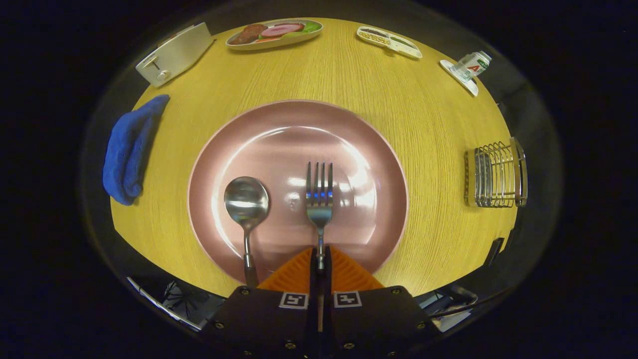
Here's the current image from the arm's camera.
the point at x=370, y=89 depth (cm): 20.2
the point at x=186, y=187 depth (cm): 19.7
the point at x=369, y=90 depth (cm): 20.2
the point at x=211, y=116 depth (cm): 20.5
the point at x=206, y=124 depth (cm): 20.4
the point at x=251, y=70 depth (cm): 21.5
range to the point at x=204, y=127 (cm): 20.4
